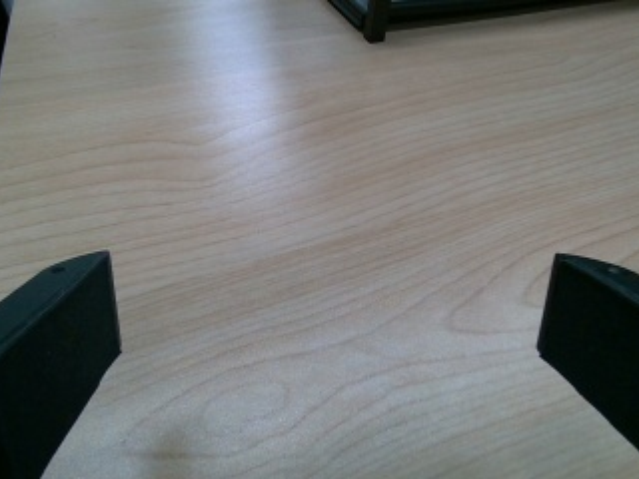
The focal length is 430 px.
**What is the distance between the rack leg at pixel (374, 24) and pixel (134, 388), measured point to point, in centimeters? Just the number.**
23.5

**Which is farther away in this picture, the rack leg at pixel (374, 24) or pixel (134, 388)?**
rack leg at pixel (374, 24)

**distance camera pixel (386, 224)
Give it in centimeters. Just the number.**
16.6

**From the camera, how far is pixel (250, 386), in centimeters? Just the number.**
12.1

